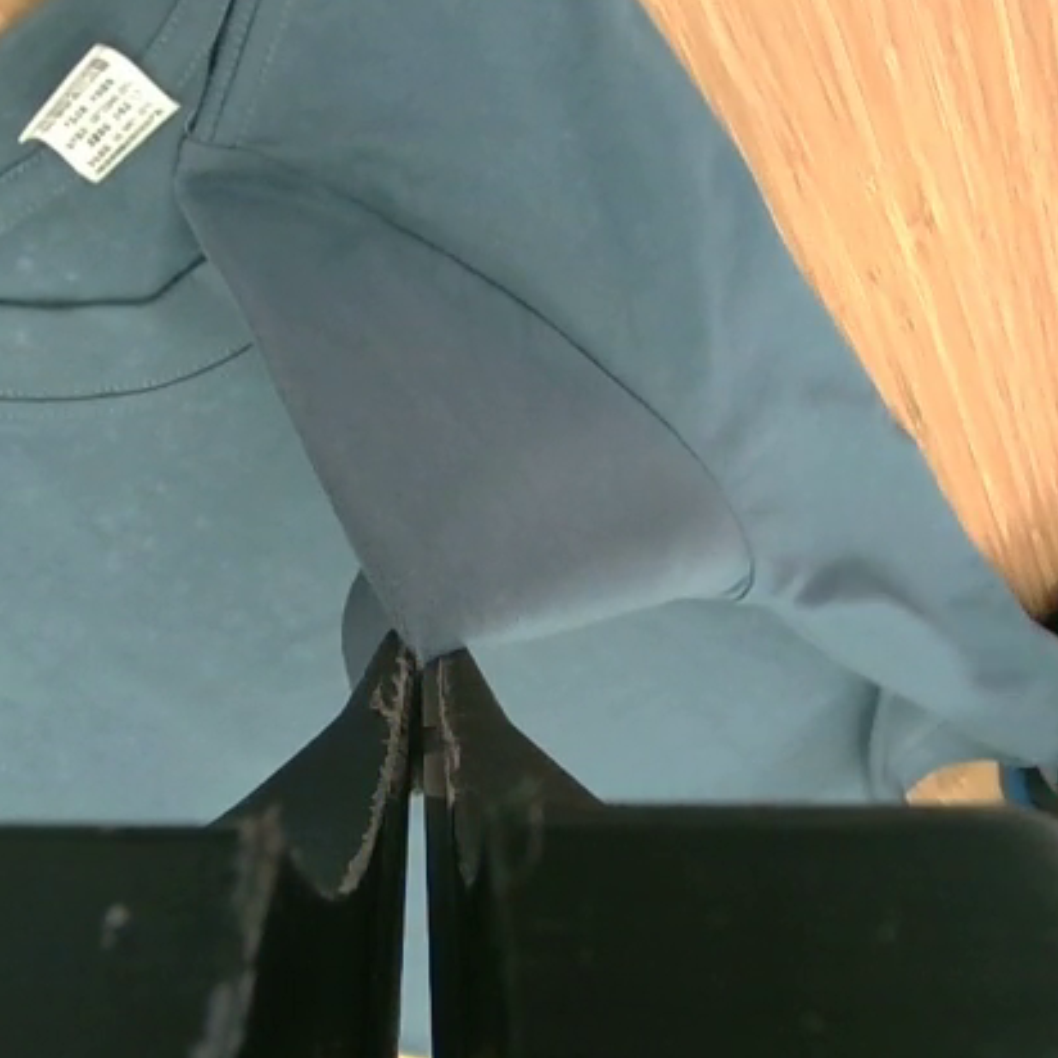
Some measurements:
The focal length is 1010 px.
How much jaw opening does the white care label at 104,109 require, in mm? I'd say 26mm.
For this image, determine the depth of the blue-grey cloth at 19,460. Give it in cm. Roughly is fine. Maybe 25cm.
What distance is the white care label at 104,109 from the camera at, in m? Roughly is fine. 0.22m or so.
